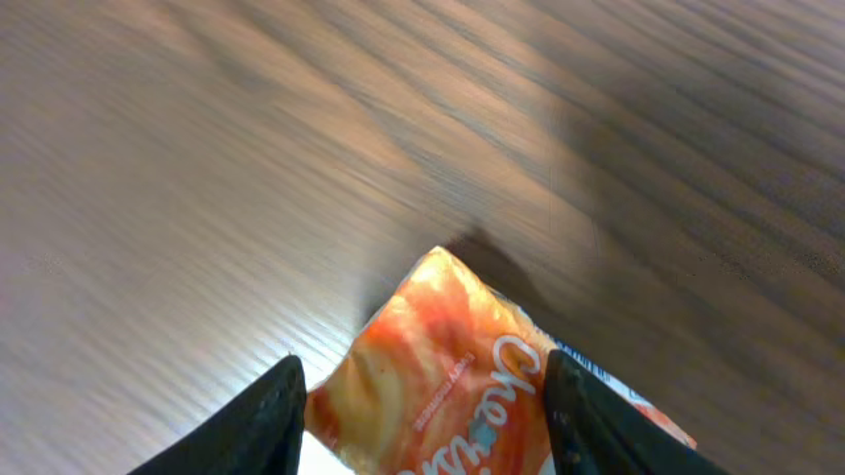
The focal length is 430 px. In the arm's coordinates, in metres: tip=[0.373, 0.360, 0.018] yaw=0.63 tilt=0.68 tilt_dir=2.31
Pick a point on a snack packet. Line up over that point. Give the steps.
Snack packet: pixel (427, 407)
Where the gripper would land: (417, 392)
Offset right in the picture ≈ 0.002 m
Offset up in the picture ≈ -0.002 m
Picture right, in the arm's axes = (cos(yaw), sin(yaw)) = (cos(0.63), sin(0.63)) = (0.808, 0.589)
Picture up, in the arm's axes = (-sin(yaw), cos(yaw)) = (-0.589, 0.808)
Move = offset right × picture right + offset up × picture up = 0.002 × (0.808, 0.589) + (-0.002) × (-0.589, 0.808) = (0.003, 0.000) m
Goal = tip + move = (0.373, 0.360) + (0.003, 0.000) = (0.376, 0.360) m
Distance to move = √(0.003² + 0.000²) = 0.003 m
Lined up before moving (within 0.02 m)? 0.003 < 0.02, so yes
